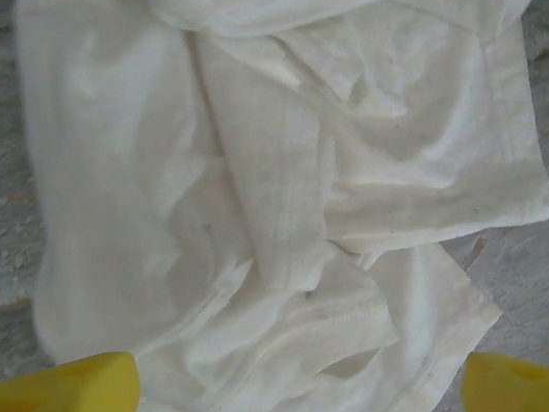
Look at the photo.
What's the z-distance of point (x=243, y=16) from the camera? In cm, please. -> Depth: 15.0 centimetres.
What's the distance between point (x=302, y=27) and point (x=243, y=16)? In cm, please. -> That's roughly 3.5 centimetres.
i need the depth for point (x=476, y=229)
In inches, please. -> Around 8.4 inches.
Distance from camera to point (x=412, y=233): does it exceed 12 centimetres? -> Yes
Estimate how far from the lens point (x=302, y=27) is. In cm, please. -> 17.6 centimetres or so.
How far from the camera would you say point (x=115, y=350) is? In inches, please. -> Looks like 5.5 inches.
